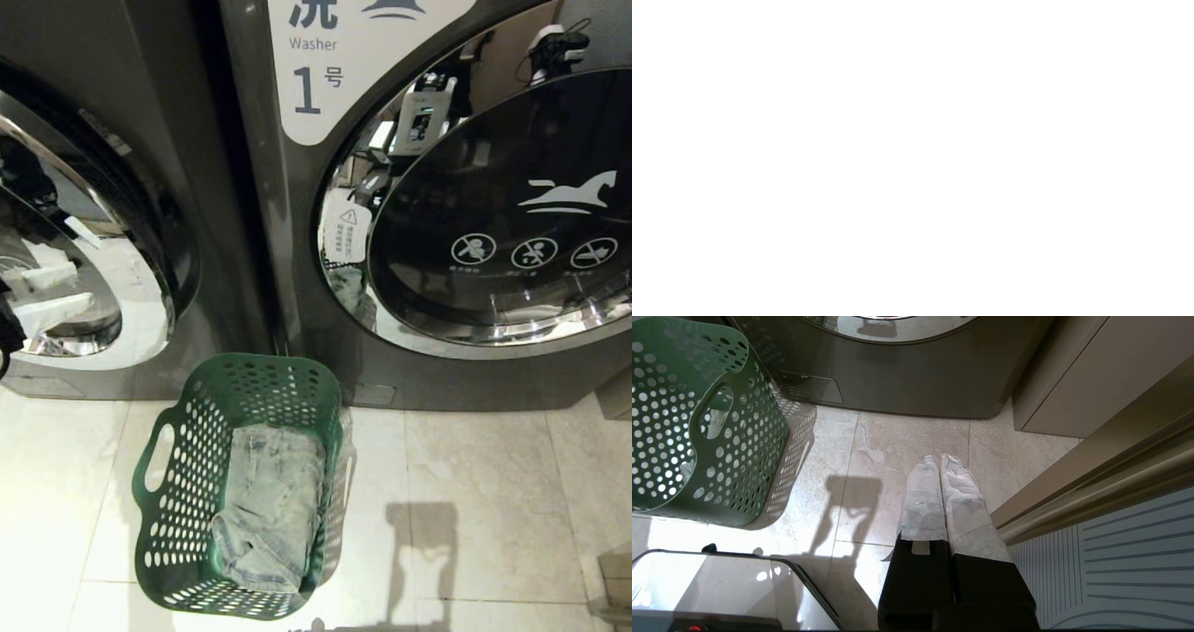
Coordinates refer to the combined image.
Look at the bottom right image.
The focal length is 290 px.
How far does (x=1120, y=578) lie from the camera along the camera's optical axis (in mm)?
239

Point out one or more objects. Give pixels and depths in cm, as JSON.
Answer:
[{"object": "beige cabinet", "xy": [1096, 371], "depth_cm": 56.4}]

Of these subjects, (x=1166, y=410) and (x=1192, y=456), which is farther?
(x=1166, y=410)

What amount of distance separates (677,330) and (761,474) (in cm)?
32.4

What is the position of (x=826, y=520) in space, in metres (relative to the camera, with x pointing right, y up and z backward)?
(-0.215, -0.115, -0.717)

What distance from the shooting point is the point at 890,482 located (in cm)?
75.4

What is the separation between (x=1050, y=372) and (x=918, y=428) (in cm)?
35.2

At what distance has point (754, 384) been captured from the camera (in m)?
0.563

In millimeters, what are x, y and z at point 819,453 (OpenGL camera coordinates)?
(-252, 56, -777)

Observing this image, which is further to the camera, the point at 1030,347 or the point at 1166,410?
the point at 1030,347

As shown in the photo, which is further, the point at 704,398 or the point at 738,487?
the point at 738,487

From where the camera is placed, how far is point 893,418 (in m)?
0.815

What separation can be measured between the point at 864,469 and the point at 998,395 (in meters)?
0.386

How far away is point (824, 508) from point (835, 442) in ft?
0.600

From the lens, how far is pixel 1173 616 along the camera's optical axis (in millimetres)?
189

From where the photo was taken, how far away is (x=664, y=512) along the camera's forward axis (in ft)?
1.490

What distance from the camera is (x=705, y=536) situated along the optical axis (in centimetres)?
69.7

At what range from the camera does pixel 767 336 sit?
0.599 meters
